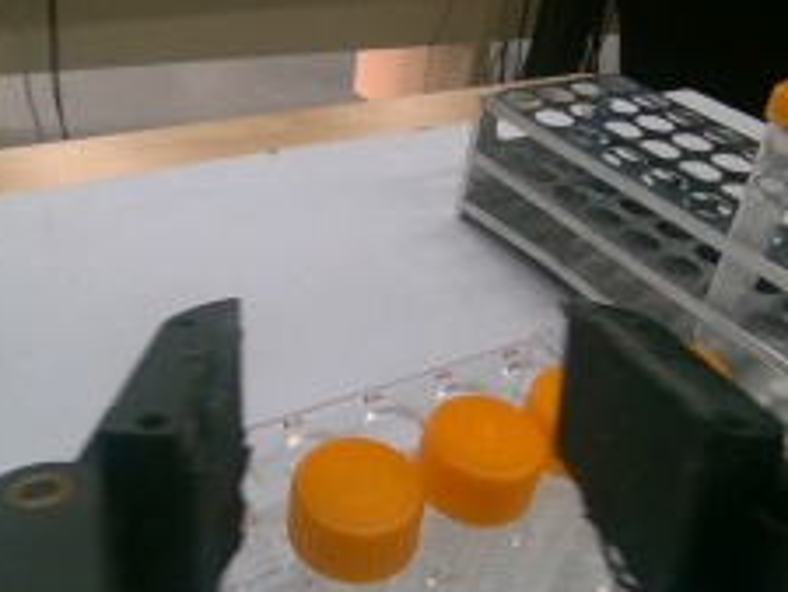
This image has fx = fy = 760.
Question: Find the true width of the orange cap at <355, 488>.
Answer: About 0.8 inches

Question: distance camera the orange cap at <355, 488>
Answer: About 4.5 inches

